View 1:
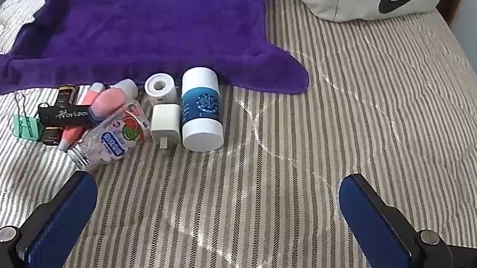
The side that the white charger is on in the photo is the left.
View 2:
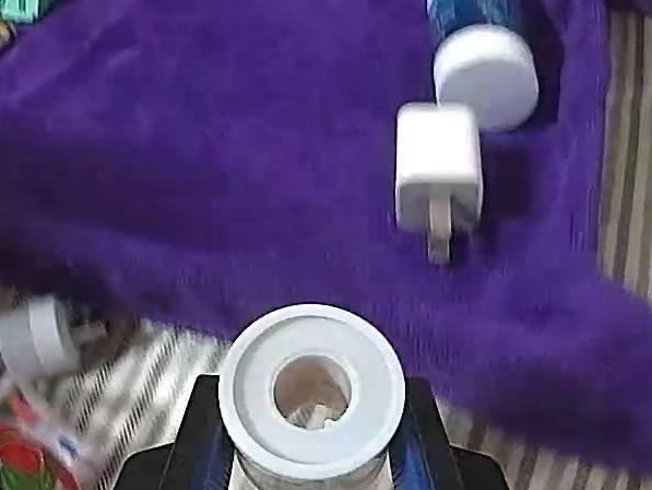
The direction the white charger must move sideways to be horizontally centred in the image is left.
